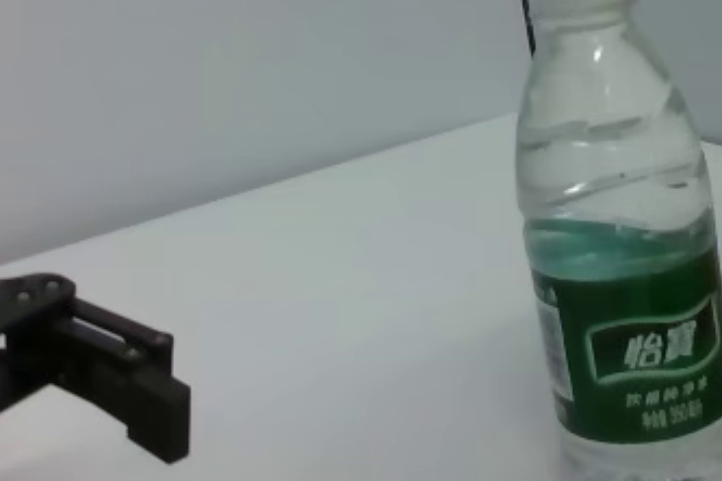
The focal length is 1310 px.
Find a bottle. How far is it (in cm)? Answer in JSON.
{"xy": [629, 313], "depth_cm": 38.6}
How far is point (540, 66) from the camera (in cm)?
39.3
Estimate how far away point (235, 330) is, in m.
0.622
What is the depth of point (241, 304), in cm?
65.4
